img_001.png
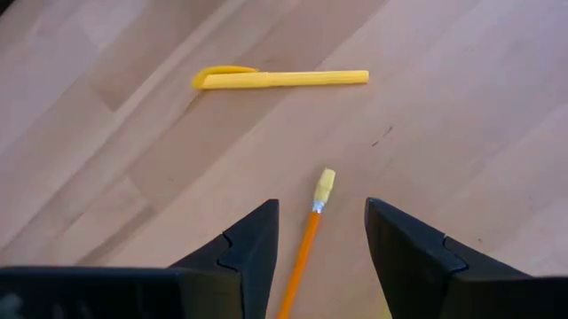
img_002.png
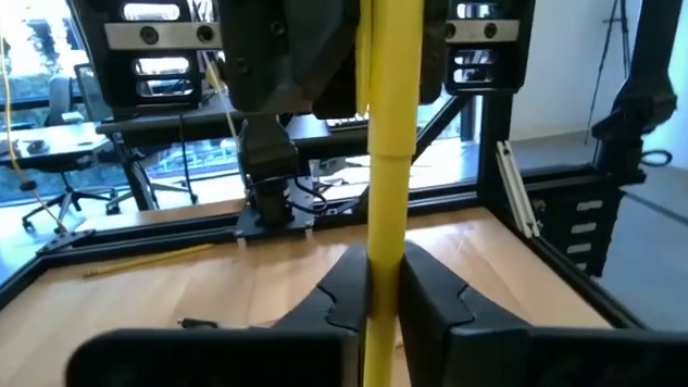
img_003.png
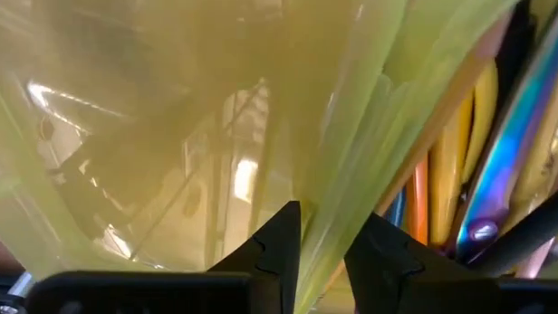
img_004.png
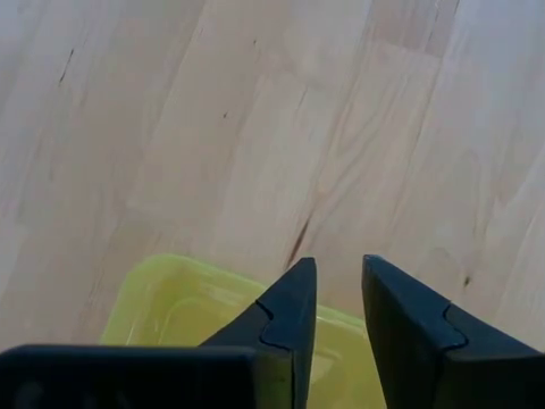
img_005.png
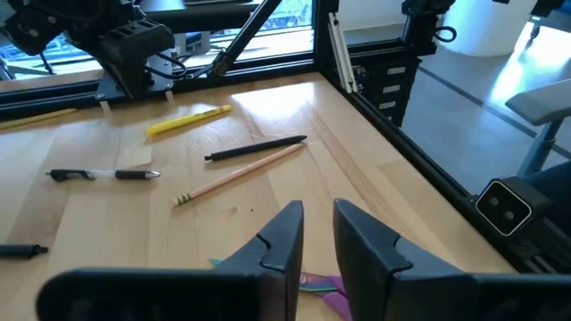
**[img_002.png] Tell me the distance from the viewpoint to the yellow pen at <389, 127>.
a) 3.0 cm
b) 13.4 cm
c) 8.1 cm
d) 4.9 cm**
c

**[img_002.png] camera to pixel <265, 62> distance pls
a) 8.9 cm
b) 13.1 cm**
b

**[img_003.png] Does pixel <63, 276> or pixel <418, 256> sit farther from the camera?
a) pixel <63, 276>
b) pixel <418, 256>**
b

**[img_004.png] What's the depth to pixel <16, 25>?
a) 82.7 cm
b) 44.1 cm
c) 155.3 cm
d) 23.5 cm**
d

